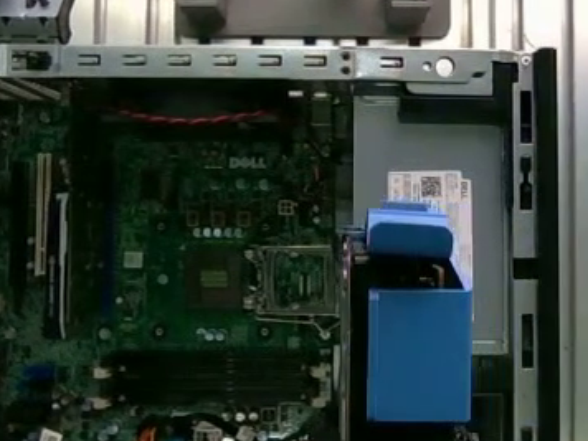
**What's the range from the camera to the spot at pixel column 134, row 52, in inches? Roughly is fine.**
The camera is 13 in from the spot at pixel column 134, row 52.

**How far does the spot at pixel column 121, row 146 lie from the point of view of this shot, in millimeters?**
The camera is 480 mm from the spot at pixel column 121, row 146.

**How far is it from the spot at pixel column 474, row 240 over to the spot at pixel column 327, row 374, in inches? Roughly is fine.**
About 7 in.

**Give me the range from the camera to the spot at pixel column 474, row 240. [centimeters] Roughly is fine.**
It's 33 cm away.

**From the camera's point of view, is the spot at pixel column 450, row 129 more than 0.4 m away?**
No.

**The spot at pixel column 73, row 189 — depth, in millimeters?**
It's roughly 413 mm from the lens.

